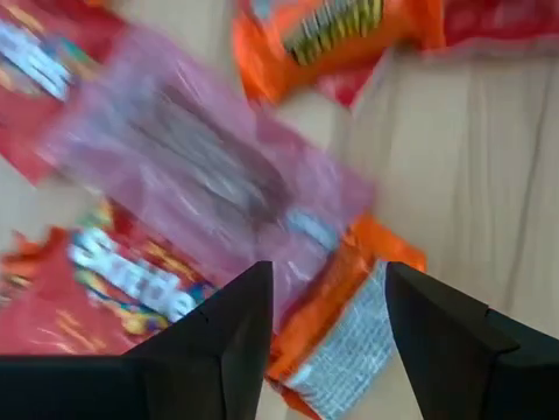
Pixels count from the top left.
### How far does the camera sit from the surface at (551, 126)? Use cm. Just the number.
12.6

### Determine whether the pink-purple wrapper seen at (199, 163) is positioned at a distance of less than 10 cm from the camera.
no

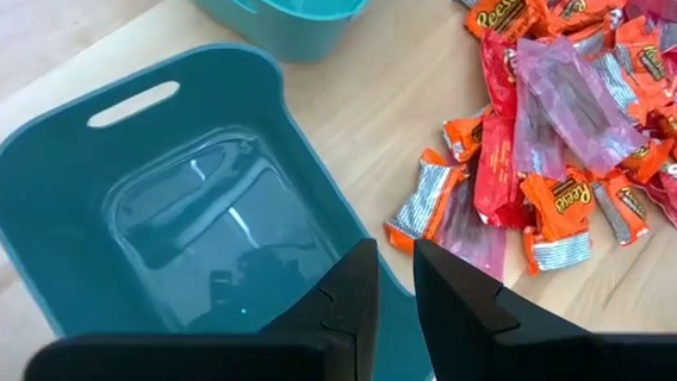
### How far does the camera sit from the surface at (453, 43)? Use cm. Just the number.
31.8

### Determine whether the dark teal plastic bin seen at (45, 224) is positioned at a distance of less than 7.9 cm from the camera.
no

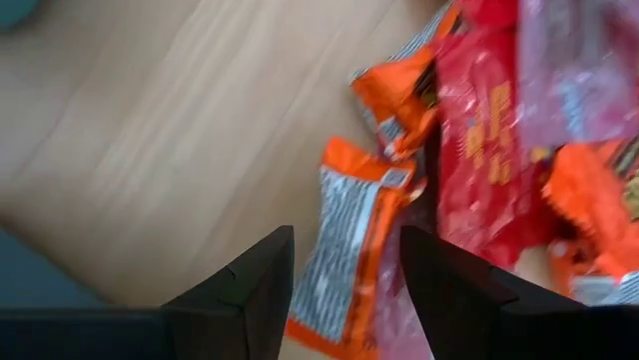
### How far does the camera sit from the surface at (432, 294)? Use cm. Just the number.
8.3

### Determine whether the orange wrapper seen at (343, 254) is positioned at a distance of less than 8 cm from the camera.
no

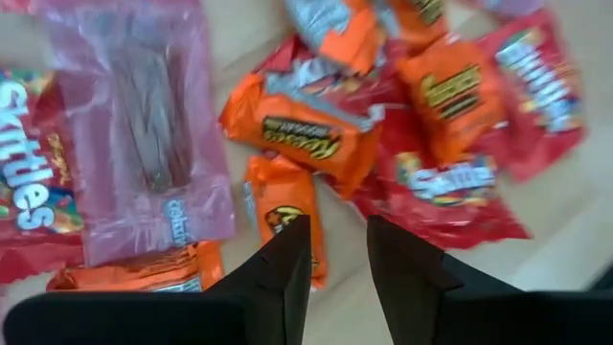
### How far does the camera sit from the small orange candy seen at (283, 216)? Use cm. Just the number.
13.6

### Determine whether the surface at (334, 193) is positioned at a distance of less than 8.3 cm from the camera.
no

